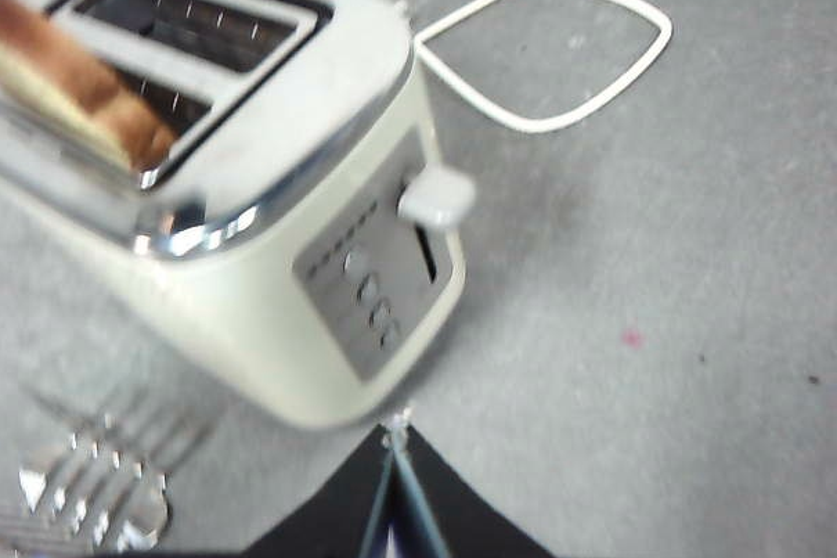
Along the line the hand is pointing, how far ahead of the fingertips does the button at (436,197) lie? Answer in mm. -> 142 millimetres.
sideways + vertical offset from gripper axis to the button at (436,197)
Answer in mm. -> Right by 13 millimetres, up by 25 millimetres.
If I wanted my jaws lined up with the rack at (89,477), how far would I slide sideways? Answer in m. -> Left by 0.192 metres.
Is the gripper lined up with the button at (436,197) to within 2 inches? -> Yes.
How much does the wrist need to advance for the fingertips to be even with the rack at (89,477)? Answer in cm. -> 20.6 centimetres.
